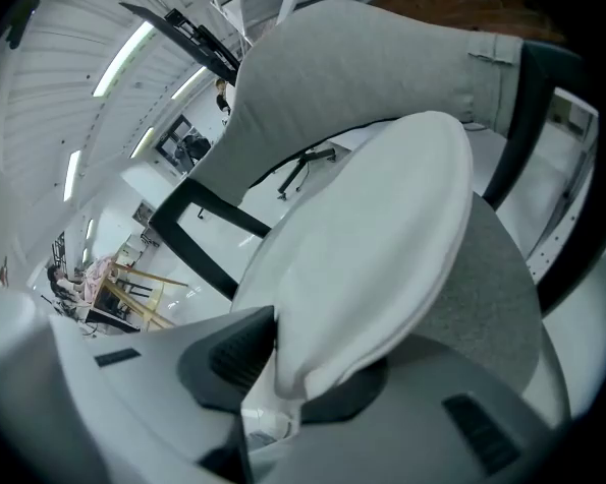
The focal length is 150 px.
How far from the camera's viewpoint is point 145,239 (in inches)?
138.69

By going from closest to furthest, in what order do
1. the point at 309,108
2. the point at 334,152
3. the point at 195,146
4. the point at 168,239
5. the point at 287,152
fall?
the point at 168,239 → the point at 309,108 → the point at 287,152 → the point at 334,152 → the point at 195,146

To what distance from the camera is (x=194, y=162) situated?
6.761 ft

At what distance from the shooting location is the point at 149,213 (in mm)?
3342

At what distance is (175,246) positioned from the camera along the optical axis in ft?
0.660

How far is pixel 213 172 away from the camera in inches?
9.58

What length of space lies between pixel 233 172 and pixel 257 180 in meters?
0.053

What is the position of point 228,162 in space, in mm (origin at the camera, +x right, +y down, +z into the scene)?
(-140, -154, 252)

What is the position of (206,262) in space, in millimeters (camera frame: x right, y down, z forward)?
(-175, 40, 247)

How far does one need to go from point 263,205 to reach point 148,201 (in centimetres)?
455.9

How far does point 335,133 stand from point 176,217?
0.340 meters

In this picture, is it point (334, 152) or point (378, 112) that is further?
point (334, 152)

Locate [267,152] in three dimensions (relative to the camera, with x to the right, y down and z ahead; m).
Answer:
(-0.070, -0.183, 0.277)

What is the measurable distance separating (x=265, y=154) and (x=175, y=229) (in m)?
0.221

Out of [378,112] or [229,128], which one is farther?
[229,128]

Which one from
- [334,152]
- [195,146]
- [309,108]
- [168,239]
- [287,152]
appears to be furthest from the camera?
[195,146]

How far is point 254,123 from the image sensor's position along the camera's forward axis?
240mm

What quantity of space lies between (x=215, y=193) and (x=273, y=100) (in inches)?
8.38

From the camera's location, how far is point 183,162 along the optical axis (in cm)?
188.6

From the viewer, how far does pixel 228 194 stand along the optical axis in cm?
27.9

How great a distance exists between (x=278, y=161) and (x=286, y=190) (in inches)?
42.92

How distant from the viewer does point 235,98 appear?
0.701 feet

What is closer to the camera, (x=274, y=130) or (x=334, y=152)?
(x=274, y=130)
